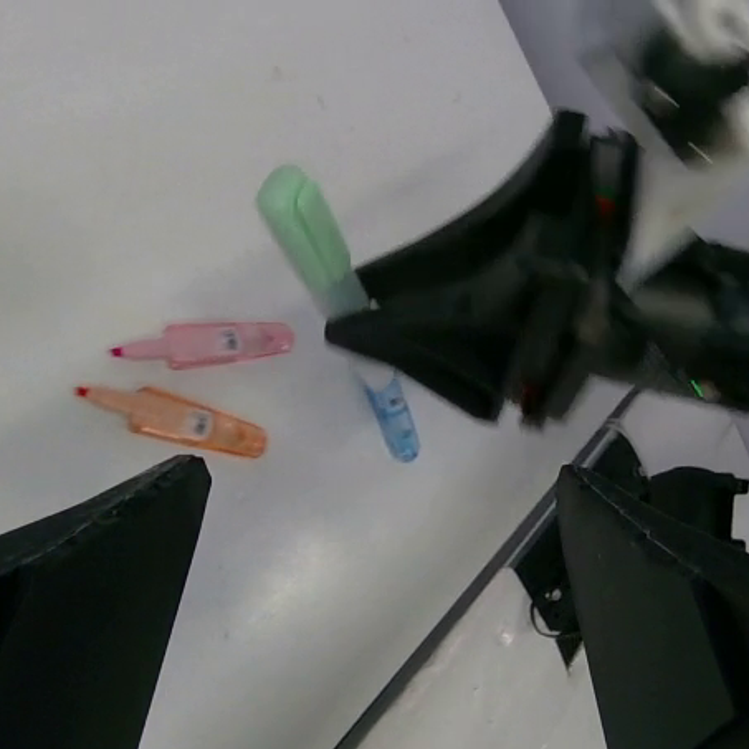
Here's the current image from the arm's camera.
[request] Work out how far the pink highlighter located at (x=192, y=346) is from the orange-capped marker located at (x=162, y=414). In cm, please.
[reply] About 4.5 cm.
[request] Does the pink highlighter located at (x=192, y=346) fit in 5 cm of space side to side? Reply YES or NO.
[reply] YES.
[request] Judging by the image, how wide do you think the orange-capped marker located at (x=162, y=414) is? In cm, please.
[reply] Best guess: 2.6 cm.
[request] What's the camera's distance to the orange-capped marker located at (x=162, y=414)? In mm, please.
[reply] Close to 371 mm.
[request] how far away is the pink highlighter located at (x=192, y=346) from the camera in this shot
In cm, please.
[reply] That's 38.7 cm.
